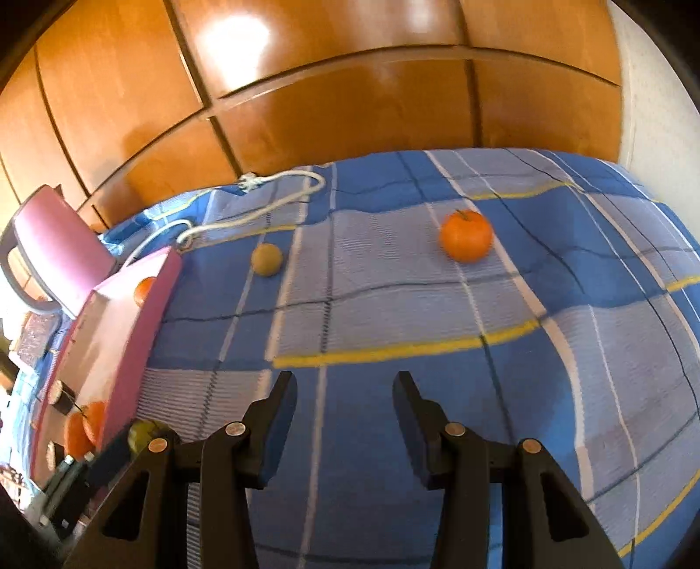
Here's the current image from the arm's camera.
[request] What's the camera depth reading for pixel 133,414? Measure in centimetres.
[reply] 15.1
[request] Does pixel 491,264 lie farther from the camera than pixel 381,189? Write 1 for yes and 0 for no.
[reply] 0
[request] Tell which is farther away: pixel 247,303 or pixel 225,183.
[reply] pixel 225,183
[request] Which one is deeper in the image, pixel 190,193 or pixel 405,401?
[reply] pixel 190,193
